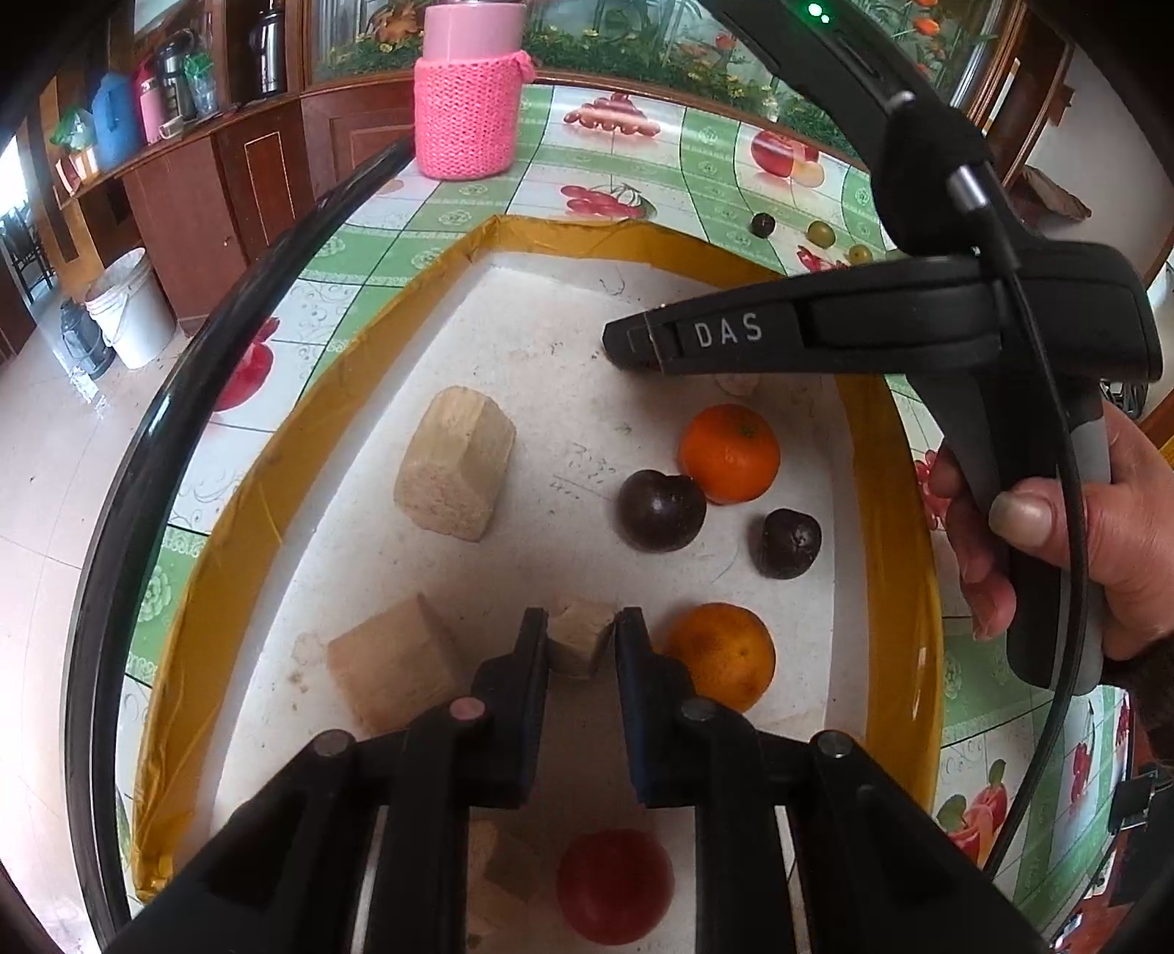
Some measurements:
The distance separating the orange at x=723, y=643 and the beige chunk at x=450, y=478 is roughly 8.3cm.
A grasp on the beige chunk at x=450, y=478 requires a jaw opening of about 2.8cm.
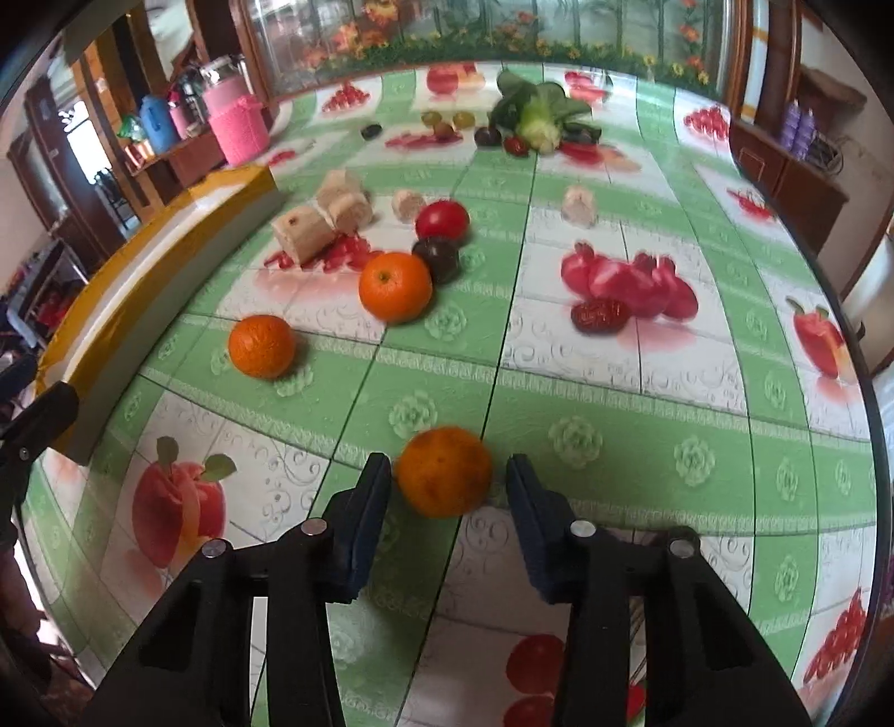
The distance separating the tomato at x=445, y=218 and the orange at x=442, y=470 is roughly 13.8cm.
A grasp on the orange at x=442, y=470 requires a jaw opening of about 3.1cm.
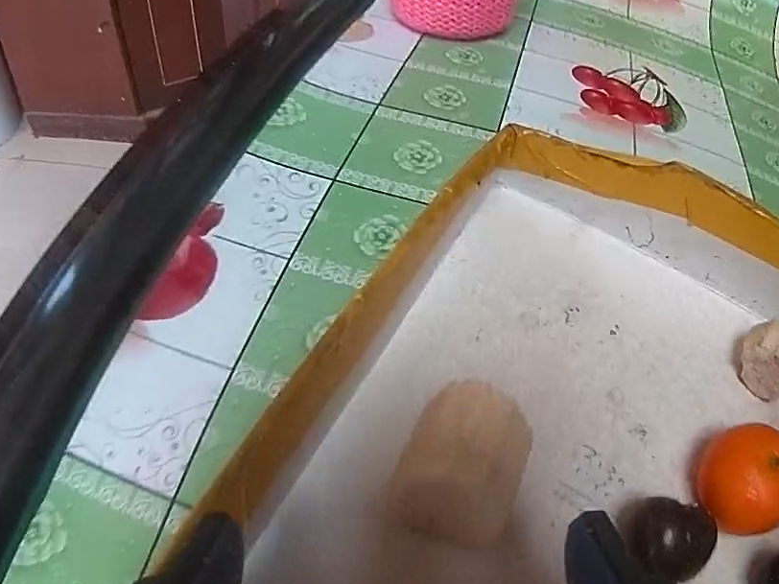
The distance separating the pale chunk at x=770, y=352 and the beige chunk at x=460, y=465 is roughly 12.5cm.
